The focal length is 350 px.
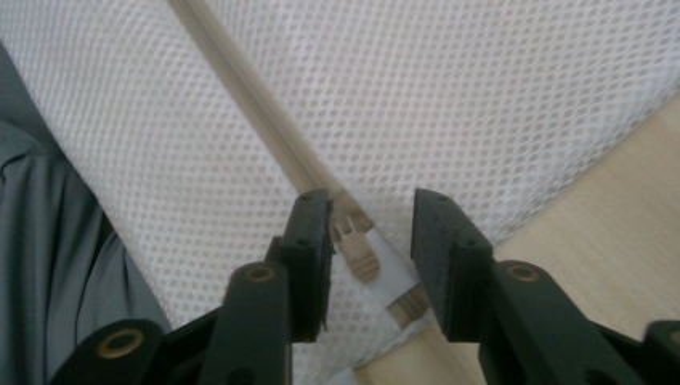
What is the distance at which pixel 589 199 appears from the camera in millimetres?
130

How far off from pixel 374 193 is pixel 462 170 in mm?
33

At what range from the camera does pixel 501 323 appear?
0.062 metres

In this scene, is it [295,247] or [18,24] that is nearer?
[295,247]

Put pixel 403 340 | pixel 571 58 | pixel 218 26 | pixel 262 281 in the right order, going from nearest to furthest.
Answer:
pixel 262 281 < pixel 403 340 < pixel 571 58 < pixel 218 26

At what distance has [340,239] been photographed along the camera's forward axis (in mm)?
125

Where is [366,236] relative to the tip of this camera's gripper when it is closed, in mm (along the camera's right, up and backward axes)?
(1, -10, -15)

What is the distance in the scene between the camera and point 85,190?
22.8 centimetres

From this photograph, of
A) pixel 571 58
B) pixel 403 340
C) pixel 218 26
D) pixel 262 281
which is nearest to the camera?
pixel 262 281

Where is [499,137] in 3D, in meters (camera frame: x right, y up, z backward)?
(0.064, 0.022, -0.139)

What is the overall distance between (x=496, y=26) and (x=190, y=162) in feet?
0.462

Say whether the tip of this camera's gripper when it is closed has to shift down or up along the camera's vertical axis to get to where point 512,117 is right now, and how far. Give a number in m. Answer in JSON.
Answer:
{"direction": "up", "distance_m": 0.036}

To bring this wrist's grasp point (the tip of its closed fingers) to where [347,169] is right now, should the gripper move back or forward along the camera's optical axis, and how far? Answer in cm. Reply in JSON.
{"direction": "forward", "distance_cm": 2.3}

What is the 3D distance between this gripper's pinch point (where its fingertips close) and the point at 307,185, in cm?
3.2

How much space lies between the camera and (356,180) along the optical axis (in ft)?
0.439

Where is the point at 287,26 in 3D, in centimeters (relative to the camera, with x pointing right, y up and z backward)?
(-2.3, 7.3, -15.3)

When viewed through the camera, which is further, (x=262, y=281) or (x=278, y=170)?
(x=278, y=170)

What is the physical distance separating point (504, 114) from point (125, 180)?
16.4cm

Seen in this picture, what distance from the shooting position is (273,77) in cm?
14.9

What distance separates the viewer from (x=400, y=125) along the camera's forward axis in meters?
0.137

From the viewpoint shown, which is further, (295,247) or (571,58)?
(571,58)

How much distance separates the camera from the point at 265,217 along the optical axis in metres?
0.131

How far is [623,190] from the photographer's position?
13.1 cm

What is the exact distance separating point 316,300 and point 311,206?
2.5 cm

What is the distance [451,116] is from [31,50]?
210 mm

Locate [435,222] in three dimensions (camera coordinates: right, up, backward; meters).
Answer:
(0.023, -0.007, -0.085)
